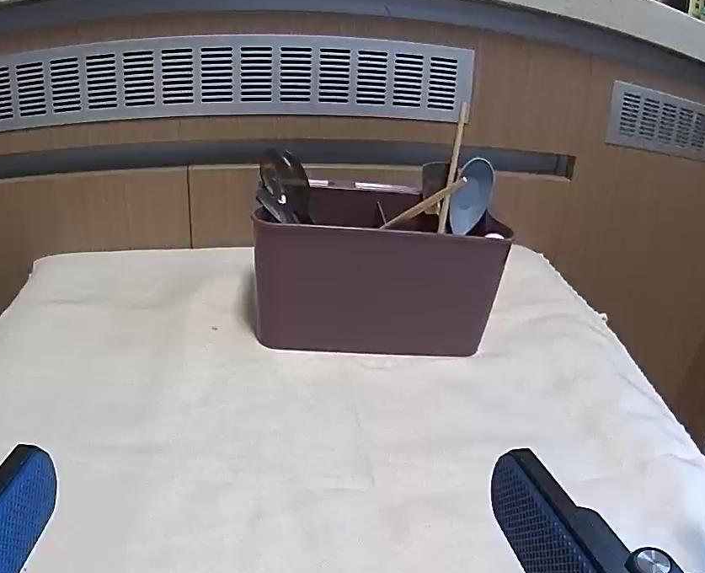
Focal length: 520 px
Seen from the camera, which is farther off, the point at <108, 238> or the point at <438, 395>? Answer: The point at <108, 238>
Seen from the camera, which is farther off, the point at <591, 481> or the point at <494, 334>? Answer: The point at <494, 334>
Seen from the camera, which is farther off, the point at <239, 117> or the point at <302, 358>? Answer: The point at <239, 117>
